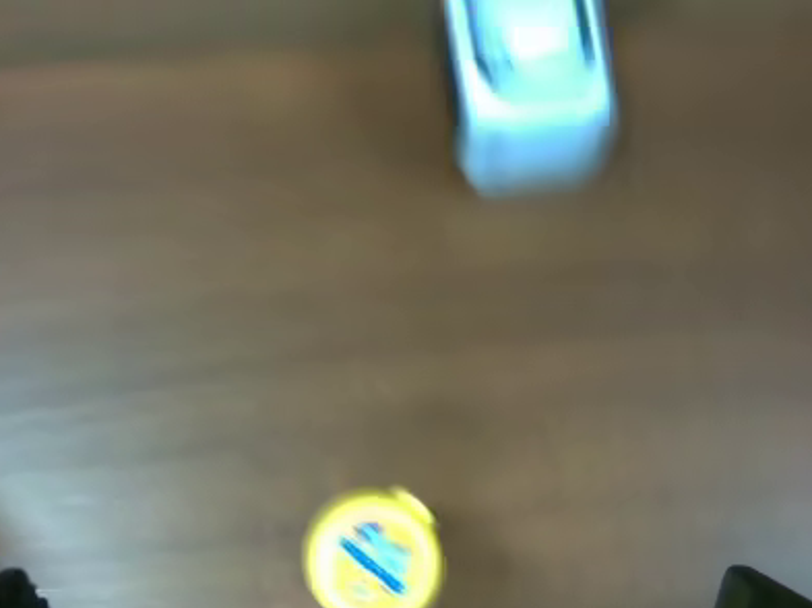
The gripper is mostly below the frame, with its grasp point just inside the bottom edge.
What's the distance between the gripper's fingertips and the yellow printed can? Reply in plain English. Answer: 18.5 centimeters from the fingertips.
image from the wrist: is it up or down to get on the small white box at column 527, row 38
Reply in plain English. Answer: Shift up, then it points at the small white box.
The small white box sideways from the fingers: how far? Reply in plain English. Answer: 8.6 centimeters to the right, approximately.
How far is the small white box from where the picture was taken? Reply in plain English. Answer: It's 38.7 centimeters away.
